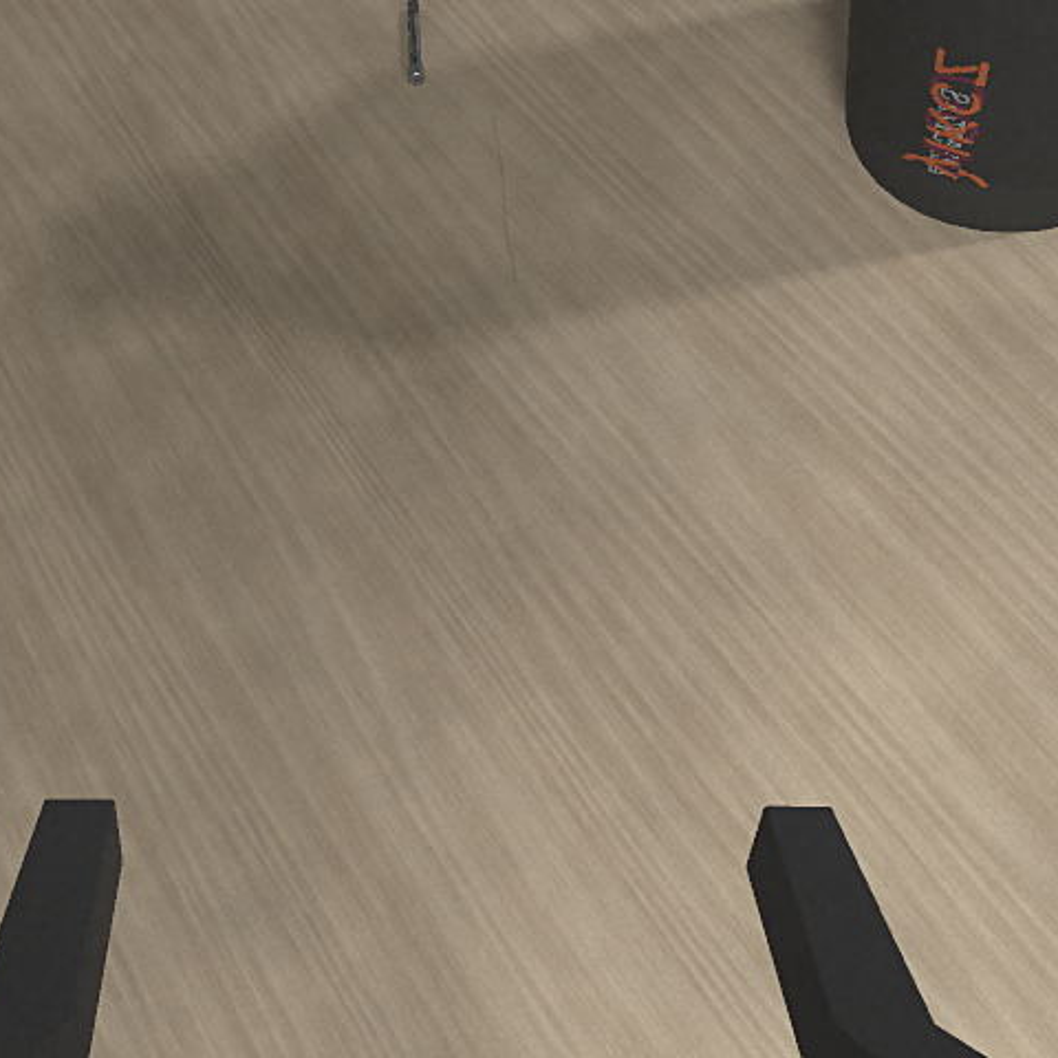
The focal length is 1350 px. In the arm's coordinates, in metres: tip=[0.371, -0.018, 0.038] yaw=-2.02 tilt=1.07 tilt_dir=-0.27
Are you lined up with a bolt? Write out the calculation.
Bolt: pixel (415, 45)
Going straight down, the gripper lands at: (606, 954)
Gap right in the image ≈ -0.033 m
Gap up in the image ≈ 0.214 m
Image right, in the arm's axes = (cos(yaw), sin(yaw)) = (cos(-2.02), sin(-2.02)) = (-0.434, -0.901)
Image up, in the arm's axes = (-sin(yaw), cos(yaw)) = (0.901, -0.434)
Move = gap right · image right + gap up · image up = -0.033 · (-0.434, -0.901) + 0.214 · (0.901, -0.434) = (0.207, -0.063) m
Target = tip + move = (0.371, -0.018) + (0.207, -0.063) = (0.578, -0.081) m
Length of the move = √(0.207² + (-0.063)²) = 0.216 m
Lined up (within 0.02 m)? 0.216 ≥ 0.02, so no
